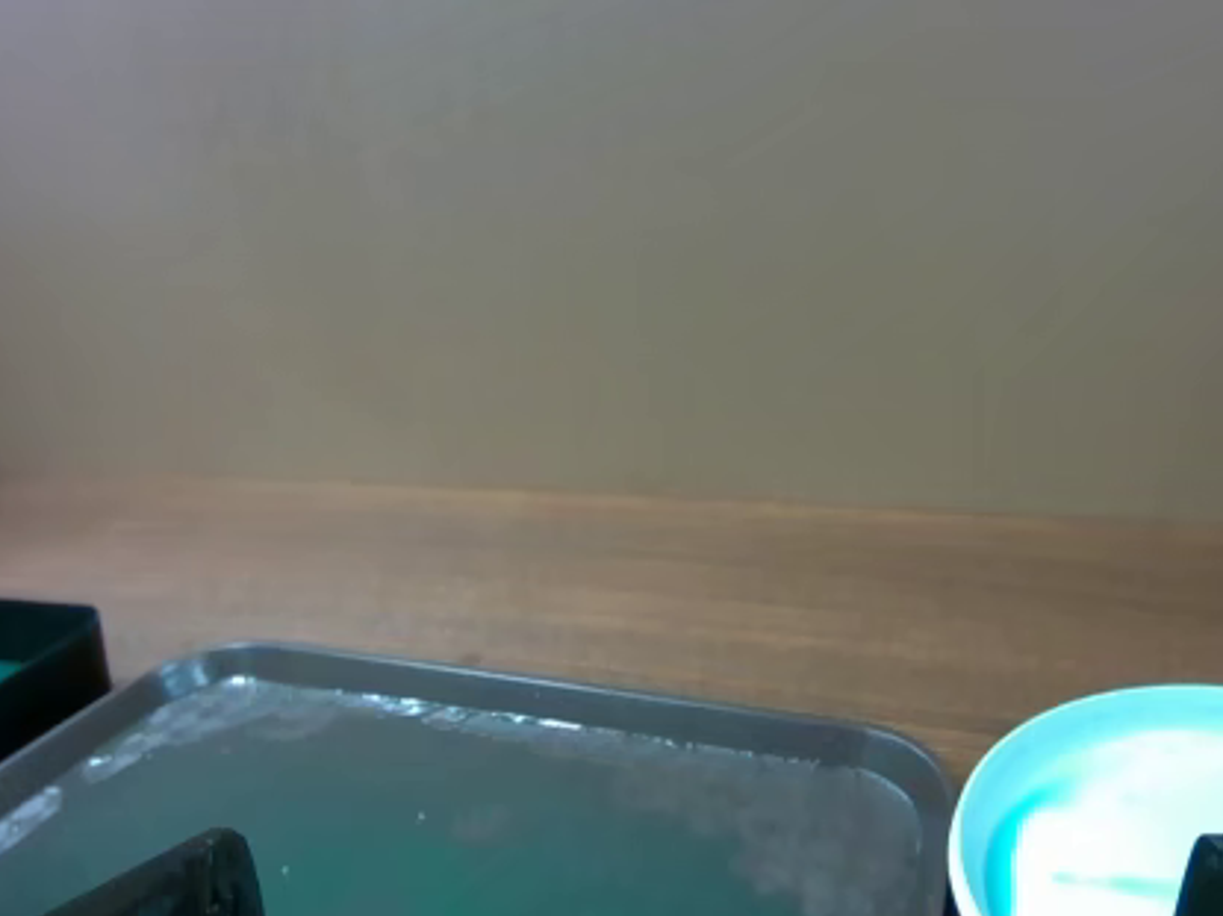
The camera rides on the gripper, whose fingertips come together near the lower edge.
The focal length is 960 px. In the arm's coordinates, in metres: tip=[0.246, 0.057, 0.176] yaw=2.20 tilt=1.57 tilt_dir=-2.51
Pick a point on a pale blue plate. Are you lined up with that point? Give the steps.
Pale blue plate: pixel (1144, 767)
Going straight down, the gripper lands: below the picture
Offset right in the picture ≈ 0.150 m
Offset up in the picture ≈ 0.223 m
Picture right, in the arm's axes = (cos(yaw), sin(yaw)) = (cos(2.20), sin(2.20)) = (-0.589, 0.808)
Picture up, in the arm's axes = (-sin(yaw), cos(yaw)) = (-0.808, -0.589)
Move = offset right · picture right + offset up · picture up = 0.150 · (-0.589, 0.808) + 0.223 · (-0.808, -0.589) = (-0.269, -0.010) m
New position = tip + move = (0.246, 0.057) + (-0.269, -0.010) = (-0.023, 0.047) m
Length of the move = √((-0.269)² + (-0.010)²) = 0.269 m
Lined up (within 0.02 m)? 0.269 ≥ 0.02, so no
